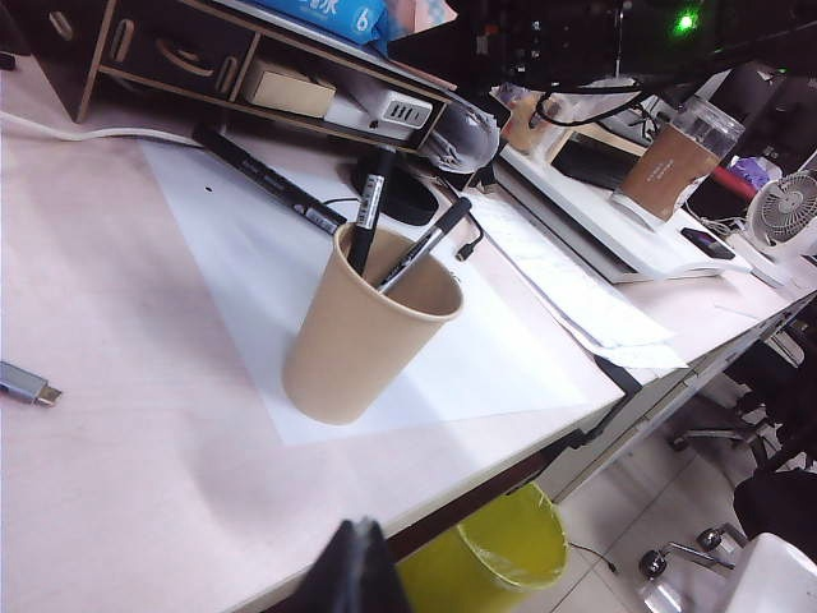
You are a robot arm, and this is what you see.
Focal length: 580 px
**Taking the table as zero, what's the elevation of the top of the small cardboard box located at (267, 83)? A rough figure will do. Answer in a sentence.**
Measured up from the table, the highest point of the small cardboard box located at (267, 83) is at 7 centimetres.

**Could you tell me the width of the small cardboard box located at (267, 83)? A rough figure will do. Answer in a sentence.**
Side to side, the width of the small cardboard box located at (267, 83) is about 3 centimetres.

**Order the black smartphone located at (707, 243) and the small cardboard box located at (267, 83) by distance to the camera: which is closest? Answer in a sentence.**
Out of the black smartphone located at (707, 243) and the small cardboard box located at (267, 83), closest to the camera is the small cardboard box.

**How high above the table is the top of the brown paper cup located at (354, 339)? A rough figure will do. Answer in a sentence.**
The top of the brown paper cup located at (354, 339) is 9 centimetres above the table.

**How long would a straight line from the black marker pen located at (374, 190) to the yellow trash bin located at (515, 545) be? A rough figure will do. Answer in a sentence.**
Taking depth into account, the black marker pen located at (374, 190) and the yellow trash bin located at (515, 545) are 107 centimetres apart.

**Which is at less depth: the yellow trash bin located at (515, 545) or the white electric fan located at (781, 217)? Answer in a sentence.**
In the depth comparison of the yellow trash bin located at (515, 545) and the white electric fan located at (781, 217), the closer one is the yellow trash bin.

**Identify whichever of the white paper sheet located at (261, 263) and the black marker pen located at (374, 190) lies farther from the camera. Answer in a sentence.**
Of the white paper sheet located at (261, 263) and the black marker pen located at (374, 190), the one with the larger depth is the white paper sheet.

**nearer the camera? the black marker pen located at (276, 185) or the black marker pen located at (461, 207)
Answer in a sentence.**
From the camera's viewpoint, the closer of the black marker pen located at (276, 185) and the black marker pen located at (461, 207) is the black marker pen located at (461, 207).

